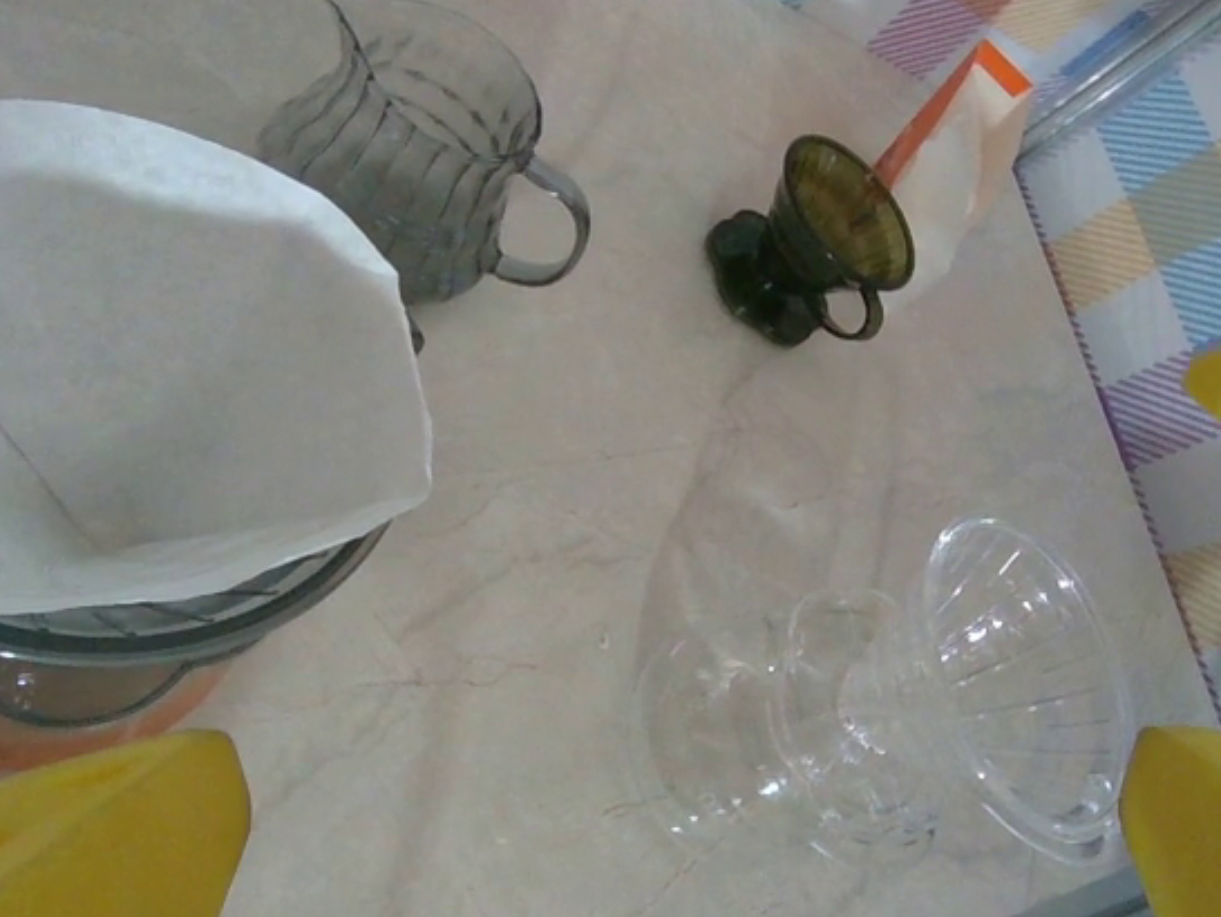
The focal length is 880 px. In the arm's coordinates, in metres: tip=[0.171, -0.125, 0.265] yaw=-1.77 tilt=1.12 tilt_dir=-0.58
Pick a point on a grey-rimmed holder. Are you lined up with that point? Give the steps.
Grey-rimmed holder: pixel (175, 631)
Spot straight below the gripper: (179, 900)
Offset right in the image ≈ -0.041 m
Offset up in the image ≈ 0.032 m
Image right, in the arm's axes = (cos(yaw), sin(yaw)) = (cos(-1.77), sin(-1.77)) = (-0.198, -0.980)
Image up, in the arm's axes = (-sin(yaw), cos(yaw)) = (0.980, -0.198)
Move = offset right × image right + offset up × image up = -0.041 × (-0.198, -0.980) + 0.032 × (0.980, -0.198) = (0.039, 0.034) m
Target = tip + move = (0.171, -0.125) + (0.039, 0.034) = (0.210, -0.091) m
Distance to move = √(0.039² + 0.034²) = 0.052 m
Lined up (within 0.02 m)? 0.052 ≥ 0.02, so no
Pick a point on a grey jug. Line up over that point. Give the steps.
Grey jug: pixel (421, 139)
Spot straight below the gripper: (179, 900)
Offset right in the image ≈ -0.001 m
Offset up in the image ≈ 0.247 m
Image right, in the arm's axes = (cos(yaw), sin(yaw)) = (cos(-1.77), sin(-1.77)) = (-0.198, -0.980)
Image up, in the arm's axes = (-sin(yaw), cos(yaw)) = (0.980, -0.198)
Move = offset right × image right + offset up × image up = -0.001 × (-0.198, -0.980) + 0.247 × (0.980, -0.198) = (0.242, -0.048) m
Target = tip + move = (0.171, -0.125) + (0.242, -0.048) = (0.413, -0.173) m
Distance to move = √(0.242² + (-0.048)²) = 0.247 m
Lined up already (within 0.02 m)? 0.247 ≥ 0.02, so no
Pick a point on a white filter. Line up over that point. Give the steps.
White filter: pixel (164, 352)
Spot straight below the gripper: (179, 900)
Offset right in the image ≈ -0.056 m
Offset up in the image ≈ 0.096 m
Image right, in the arm's axes = (cos(yaw), sin(yaw)) = (cos(-1.77), sin(-1.77)) = (-0.198, -0.980)
Image up, in the arm's axes = (-sin(yaw), cos(yaw)) = (0.980, -0.198)
Move = offset right × image right + offset up × image up = -0.056 × (-0.198, -0.980) + 0.096 × (0.980, -0.198) = (0.105, 0.036) m
Target = tip + move = (0.171, -0.125) + (0.105, 0.036) = (0.276, -0.089) m
Distance to move = √(0.105² + 0.036²) = 0.111 m
Lined up already (within 0.02 m)? 0.111 ≥ 0.02, so no
